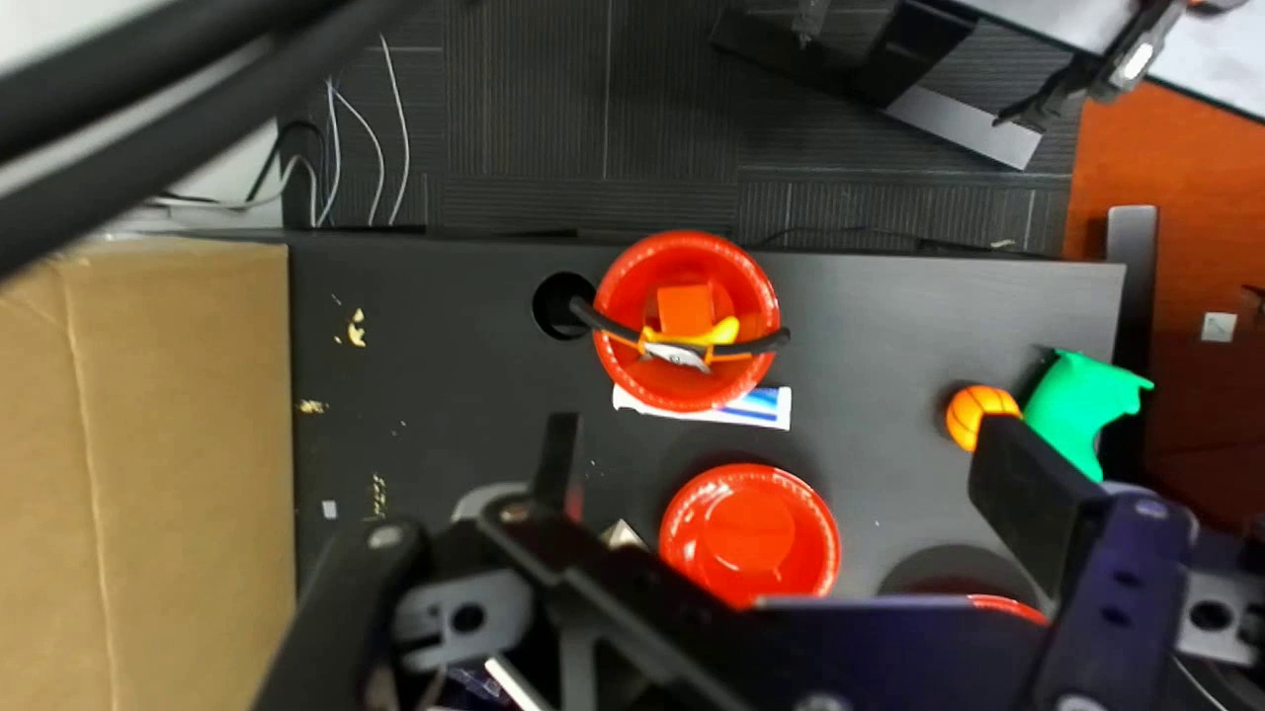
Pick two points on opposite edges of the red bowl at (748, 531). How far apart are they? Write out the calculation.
Actual size ≈ 17.4 cm
Edges: (683, 487), (833, 587)
Apparent size = √((833 - 683)² + (587 - 487)²) = 180 px
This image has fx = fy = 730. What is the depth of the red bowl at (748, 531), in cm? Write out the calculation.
Depth = focal length × actual size / apparent size = 730 × 17.4 / 180 = 70.6 cm
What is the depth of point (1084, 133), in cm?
134.8
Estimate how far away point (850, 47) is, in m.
1.336
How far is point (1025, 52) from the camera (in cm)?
133.8
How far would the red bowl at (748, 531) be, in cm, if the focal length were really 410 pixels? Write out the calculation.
Depth = focal length × actual size / apparent size = 410 × 17.4 / 180 = 39.6 cm
